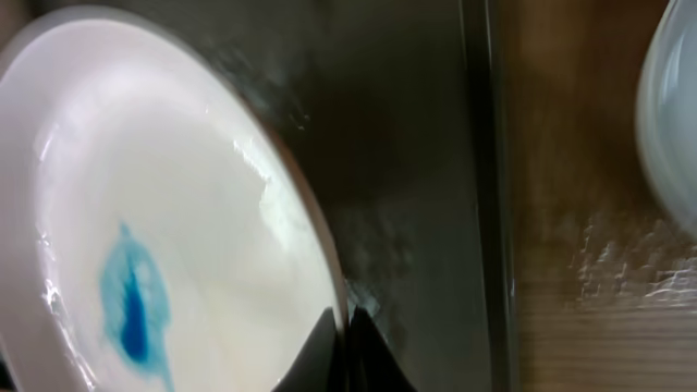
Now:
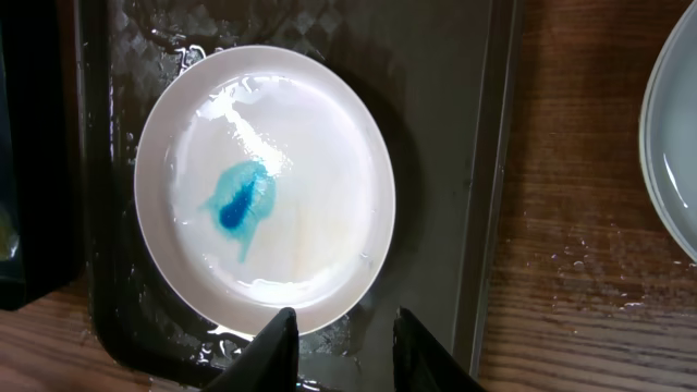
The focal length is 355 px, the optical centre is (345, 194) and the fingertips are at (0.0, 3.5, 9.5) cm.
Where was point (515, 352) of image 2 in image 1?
[552, 354]
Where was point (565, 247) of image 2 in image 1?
[584, 249]
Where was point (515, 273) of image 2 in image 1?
[538, 282]
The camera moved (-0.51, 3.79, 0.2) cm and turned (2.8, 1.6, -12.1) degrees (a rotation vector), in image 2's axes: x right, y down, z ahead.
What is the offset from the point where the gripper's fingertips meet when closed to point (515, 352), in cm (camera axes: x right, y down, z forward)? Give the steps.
Same point in image 1: (552, 354)
Lens distortion: small
Without the rotation = (552, 354) rotated by (-2.8, -1.6, 12.1) degrees = (504, 412)
Parallax in y = 412 - 352 = 60 px
Pixels from centre = 412 - 194 = 218 px
Depth = (focal length · move down - pixels from centre · move ahead) / parallax = (355 · 3.79 - 218 · 0.2) / 60 = (1345.45 - 43.6) / 60 = 1301.85 / 60 = 21.7 cm
Right of the camera ≈ 10.6 cm
Down from the camera ≈ 9.8 cm
Offset = (right, down, depth) - fingertips = (10.6, 9.8, 21.7) - (0.0, 3.5, 9.5) = (10.6, 6.3, 12.2) cm
Would the fingertips close on that exact spot? no
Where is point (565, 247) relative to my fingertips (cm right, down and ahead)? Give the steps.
Same point in image 1: (584, 249)
Lens distortion: small
Without the rotation = (584, 249) rotated by (-2.8, -1.6, 12.1) degrees = (554, 313)
Parallax in y = 313 - 247 = 66 px
Pixels from centre = 313 - 194 = 119 px
Depth = (focal length · move down - pixels from centre · move ahead) / parallax = (355 · 3.79 - 119 · 0.2) / 66 = (1345.45 - 23.8) / 66 = 1321.65 / 66 = 20.0 cm
Right of the camera ≈ 12.6 cm
Down from the camera ≈ 3.1 cm
Offset = (right, down, depth) - fingertips = (12.6, 3.1, 20.0) - (0.0, 3.5, 9.5) = (12.6, -0.4, 10.5) cm
Would the fingertips close on that exact spot? no
